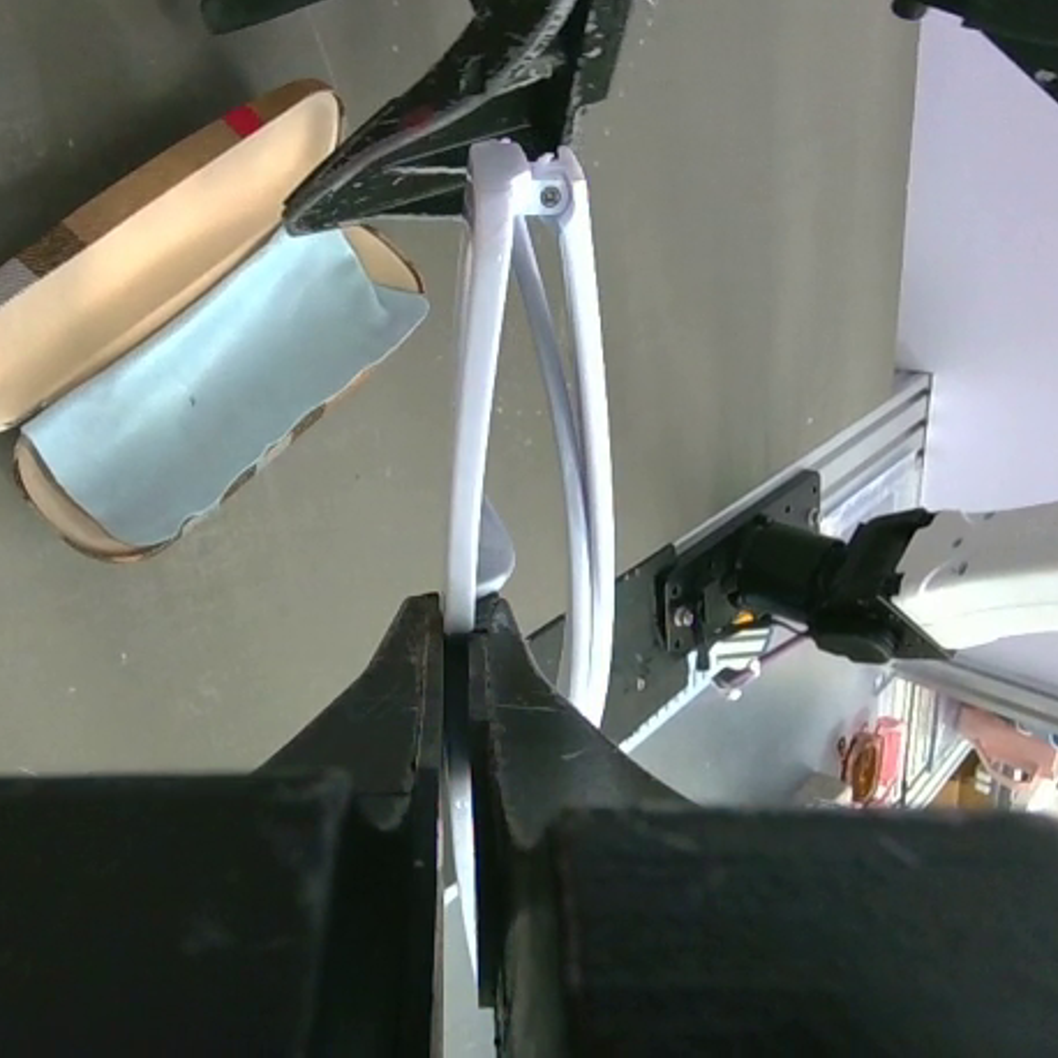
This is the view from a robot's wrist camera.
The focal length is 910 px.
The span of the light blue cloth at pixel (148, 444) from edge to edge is 5.8 cm.
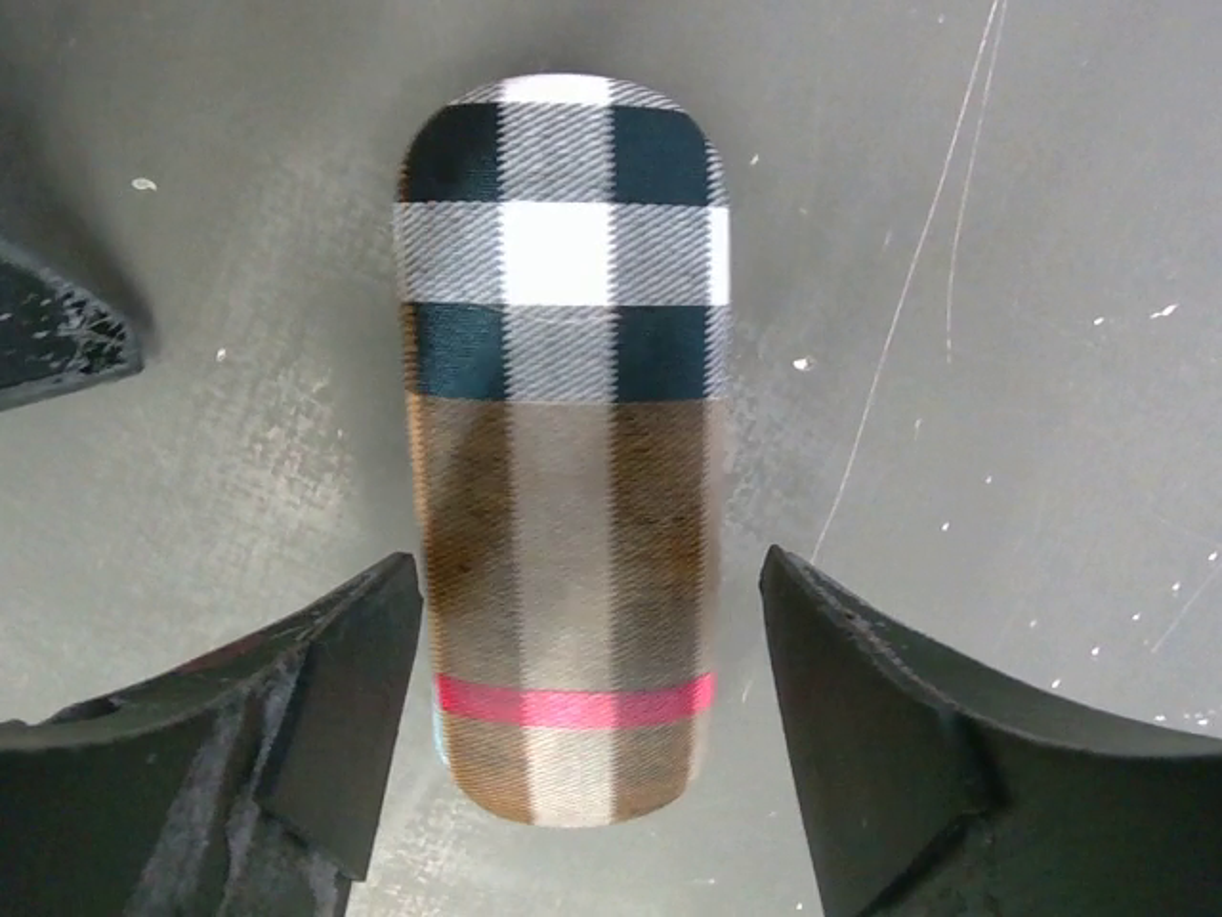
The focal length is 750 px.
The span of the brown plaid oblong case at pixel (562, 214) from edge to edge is 5.9 cm.
